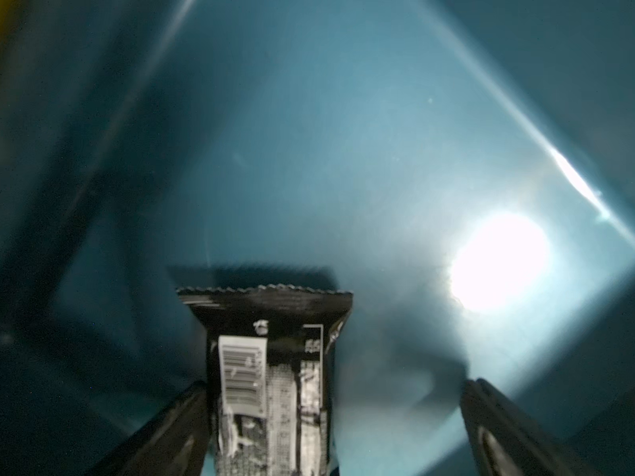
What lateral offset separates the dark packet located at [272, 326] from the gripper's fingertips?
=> 0.021 m to the left, roughly.
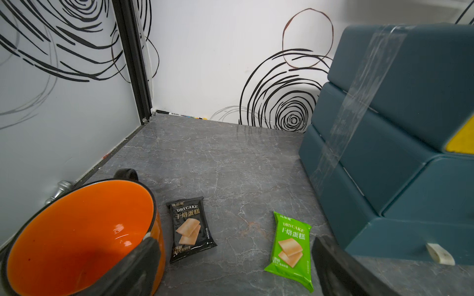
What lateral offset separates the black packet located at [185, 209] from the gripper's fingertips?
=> 0.067 m to the left, roughly.
